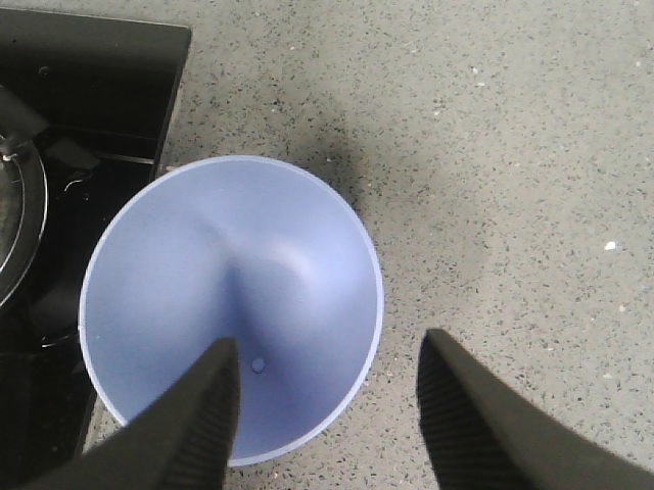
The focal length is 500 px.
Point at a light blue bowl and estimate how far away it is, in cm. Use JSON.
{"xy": [241, 247], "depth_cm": 30.8}
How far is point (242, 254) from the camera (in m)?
0.308
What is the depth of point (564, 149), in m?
0.323
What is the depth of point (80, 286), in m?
0.324
